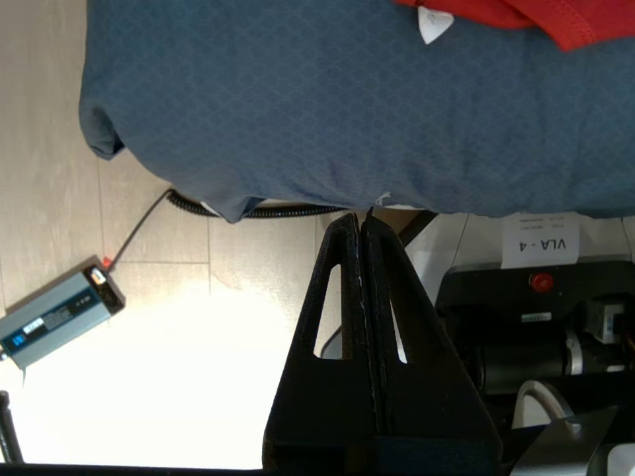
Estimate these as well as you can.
* **nearer item, the white label vs the power brick:** white label
* **the power brick real width (cm):** 12.3
* **3D distance between the power brick and the white label (cm):** 88.1
